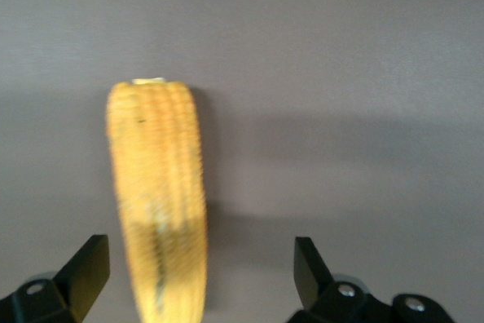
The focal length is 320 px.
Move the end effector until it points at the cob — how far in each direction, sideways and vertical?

Translate 2.1 cm to the left and 1.9 cm up.

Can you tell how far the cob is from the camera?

That's 15.4 cm.

